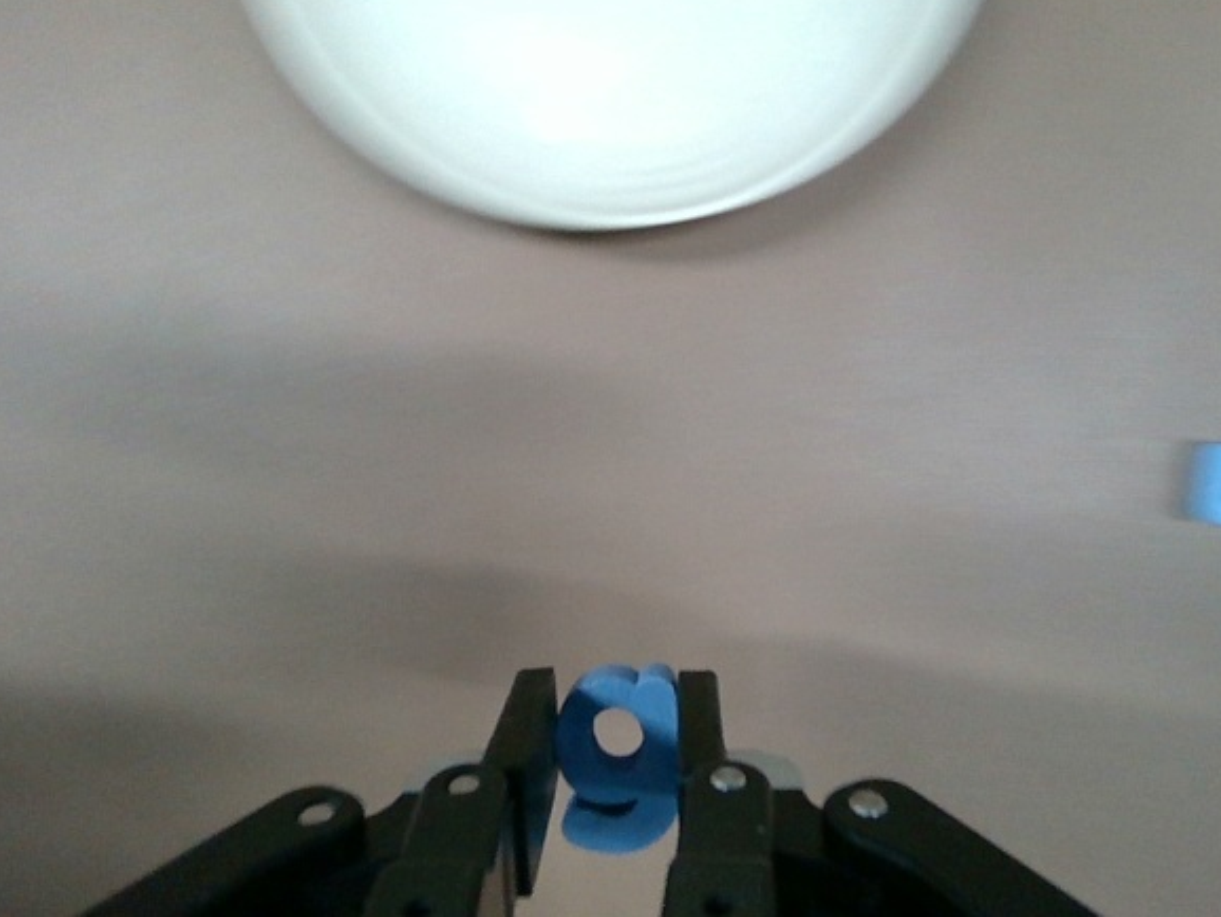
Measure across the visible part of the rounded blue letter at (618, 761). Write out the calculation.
Actual size ≈ 3.2 cm
Opposite edges: (615, 666), (621, 852)
Apparent size = √((621 − 615)² + (852 − 666)²) = 186 px
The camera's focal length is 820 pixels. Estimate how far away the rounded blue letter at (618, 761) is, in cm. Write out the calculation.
Depth = focal length × actual size / apparent size = 820 × 3.2 / 186 = 14.1 cm
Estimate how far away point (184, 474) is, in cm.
24.1
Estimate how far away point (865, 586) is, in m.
0.239
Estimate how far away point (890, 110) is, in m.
0.215
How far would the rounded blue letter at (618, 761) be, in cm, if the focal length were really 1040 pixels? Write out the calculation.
Depth = focal length × actual size / apparent size = 1040 × 3.2 / 186 = 17.9 cm
